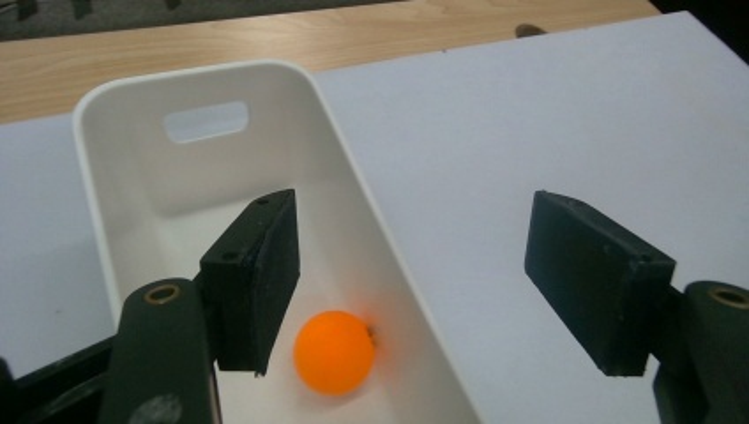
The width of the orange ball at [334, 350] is 4.1 centimetres.
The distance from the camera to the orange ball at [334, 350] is 19.1 centimetres.
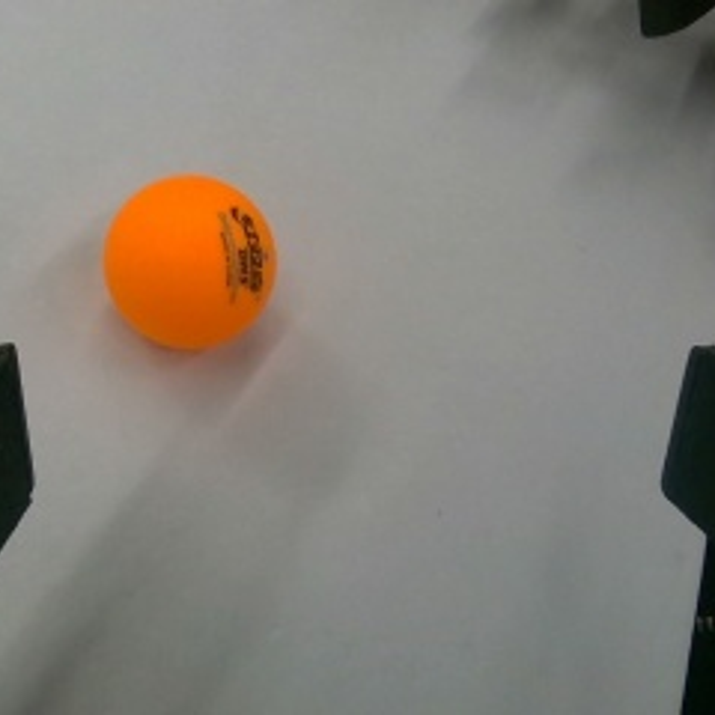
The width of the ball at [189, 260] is 3.9 centimetres.
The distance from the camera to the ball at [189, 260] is 13.6 centimetres.
